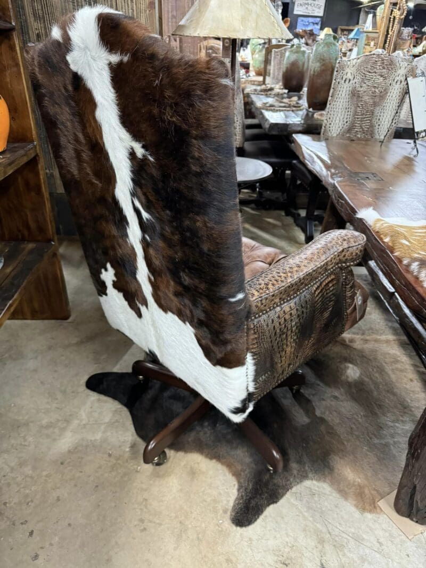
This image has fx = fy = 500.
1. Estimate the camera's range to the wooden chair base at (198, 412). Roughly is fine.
roughly 1.62 metres
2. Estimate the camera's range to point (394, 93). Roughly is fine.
roughly 2.33 metres
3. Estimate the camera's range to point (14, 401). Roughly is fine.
roughly 1.76 metres
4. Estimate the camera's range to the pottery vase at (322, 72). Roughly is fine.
roughly 2.82 metres
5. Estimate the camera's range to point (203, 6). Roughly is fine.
roughly 1.75 metres
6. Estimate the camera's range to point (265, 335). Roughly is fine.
roughly 1.21 metres
